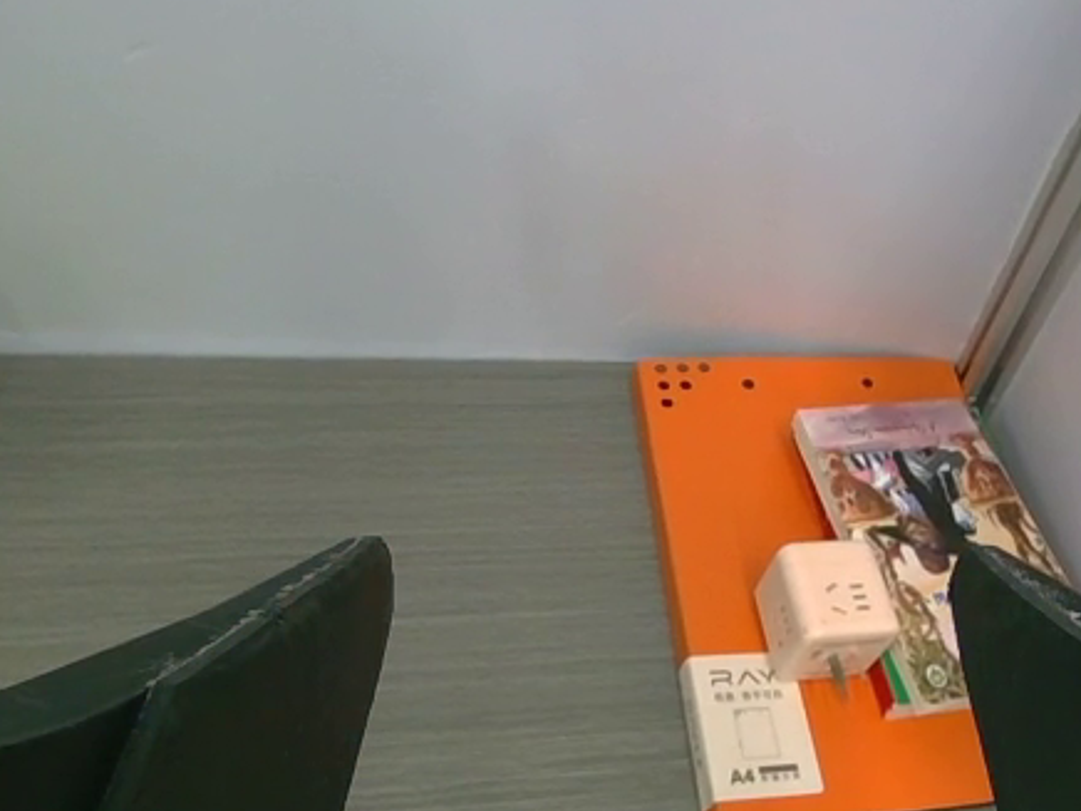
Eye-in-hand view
Horizontal centring requires the white printed label to move toward the left.
Considering only the image's vertical axis, the way the white cube-shaped plug adapter lies from the illustrated paper booklet is down.
In camera directions, the orange folder near x=727, y=482 must be moved to the white cube-shaped plug adapter near x=826, y=618 by 2 in to the right, 3 in down and 4 in back.
